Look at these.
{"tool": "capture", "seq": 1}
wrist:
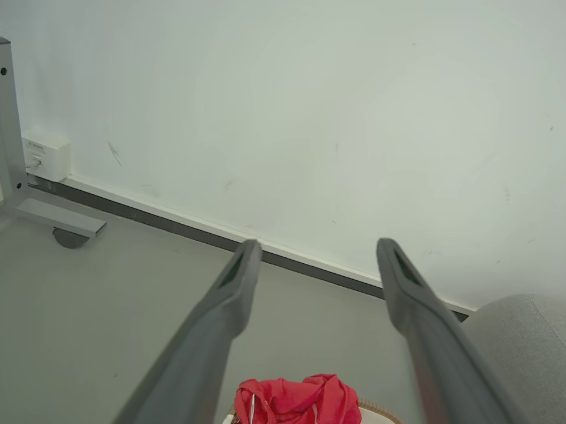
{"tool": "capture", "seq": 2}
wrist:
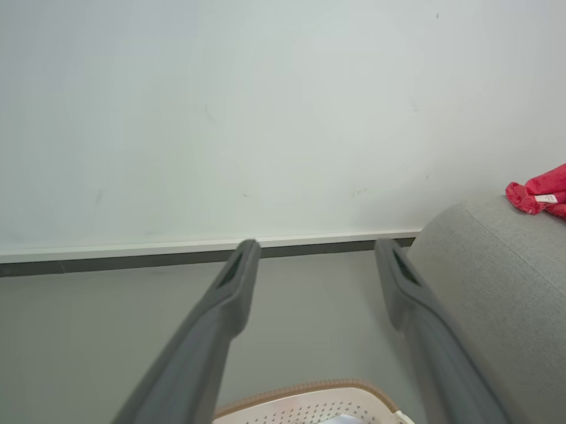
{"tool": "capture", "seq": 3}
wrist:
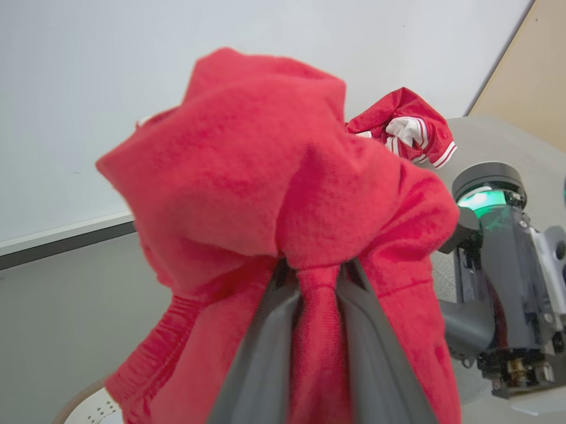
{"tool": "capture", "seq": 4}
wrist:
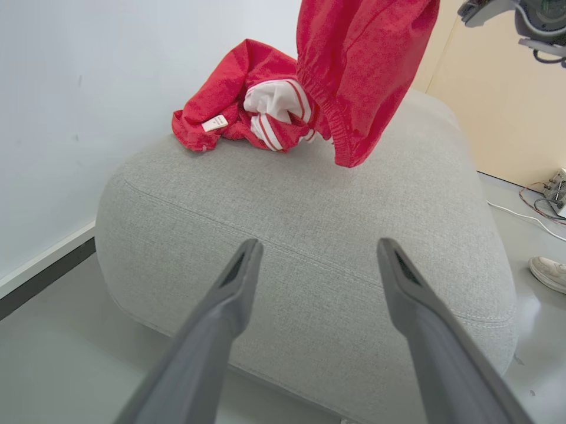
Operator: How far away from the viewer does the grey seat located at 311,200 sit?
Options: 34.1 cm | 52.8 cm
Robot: 34.1 cm
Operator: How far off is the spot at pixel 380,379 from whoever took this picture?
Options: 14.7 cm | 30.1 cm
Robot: 30.1 cm
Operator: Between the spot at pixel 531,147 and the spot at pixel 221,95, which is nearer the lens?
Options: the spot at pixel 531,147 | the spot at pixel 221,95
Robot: the spot at pixel 221,95
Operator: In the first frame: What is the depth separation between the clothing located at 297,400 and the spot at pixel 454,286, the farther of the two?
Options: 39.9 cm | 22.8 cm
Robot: 39.9 cm
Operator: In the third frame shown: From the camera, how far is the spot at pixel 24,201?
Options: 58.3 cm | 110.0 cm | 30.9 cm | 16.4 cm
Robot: 58.3 cm
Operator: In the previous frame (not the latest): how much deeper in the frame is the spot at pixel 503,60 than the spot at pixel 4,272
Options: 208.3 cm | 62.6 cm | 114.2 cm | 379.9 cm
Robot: 62.6 cm
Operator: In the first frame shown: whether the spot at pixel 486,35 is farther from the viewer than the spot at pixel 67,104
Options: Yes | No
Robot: No
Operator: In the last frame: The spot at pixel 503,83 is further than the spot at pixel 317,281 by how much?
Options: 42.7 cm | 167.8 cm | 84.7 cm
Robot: 84.7 cm
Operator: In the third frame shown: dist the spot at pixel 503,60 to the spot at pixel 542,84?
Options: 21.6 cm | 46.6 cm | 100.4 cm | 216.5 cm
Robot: 21.6 cm
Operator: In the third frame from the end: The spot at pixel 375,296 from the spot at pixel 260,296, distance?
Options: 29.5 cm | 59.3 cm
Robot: 29.5 cm
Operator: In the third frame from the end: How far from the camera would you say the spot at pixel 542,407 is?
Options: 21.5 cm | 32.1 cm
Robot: 32.1 cm
